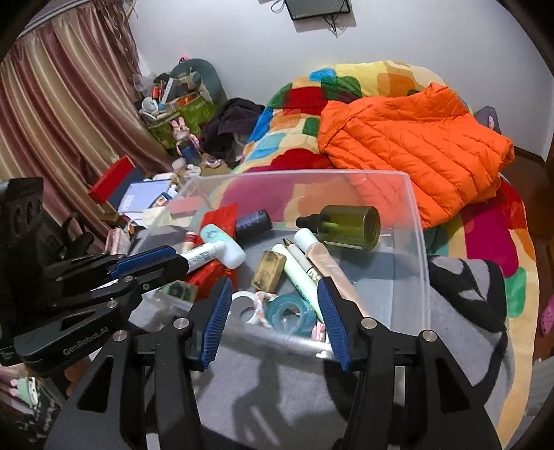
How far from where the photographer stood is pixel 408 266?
0.139 metres

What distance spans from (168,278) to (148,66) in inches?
92.79

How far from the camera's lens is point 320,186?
8.19 inches

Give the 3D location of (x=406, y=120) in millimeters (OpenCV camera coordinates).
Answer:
(300, -245, 363)

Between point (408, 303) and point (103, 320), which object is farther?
point (408, 303)

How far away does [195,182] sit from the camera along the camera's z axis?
26.4 cm

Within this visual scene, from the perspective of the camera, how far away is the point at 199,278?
7.71 inches

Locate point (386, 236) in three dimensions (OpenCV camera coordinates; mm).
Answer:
(124, 7, 209)

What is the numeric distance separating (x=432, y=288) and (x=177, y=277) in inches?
8.30

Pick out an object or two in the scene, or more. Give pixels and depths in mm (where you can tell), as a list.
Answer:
- mint tube (222,246): 203 mm
- clear plastic box (415,222)
- green dropper bottle (350,225): 183 mm
- curtain (62,104)
- orange puffer jacket (416,138): 316 mm

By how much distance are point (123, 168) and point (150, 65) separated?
4.686 feet

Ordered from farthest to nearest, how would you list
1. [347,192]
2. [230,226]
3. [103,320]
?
[230,226], [347,192], [103,320]

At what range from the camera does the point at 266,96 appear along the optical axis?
1497mm

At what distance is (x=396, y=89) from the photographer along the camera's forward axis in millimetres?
501

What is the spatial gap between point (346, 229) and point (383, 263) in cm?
5.5

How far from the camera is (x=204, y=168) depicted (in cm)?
101.0

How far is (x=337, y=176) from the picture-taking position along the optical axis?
0.194 metres

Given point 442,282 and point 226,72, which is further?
point 226,72
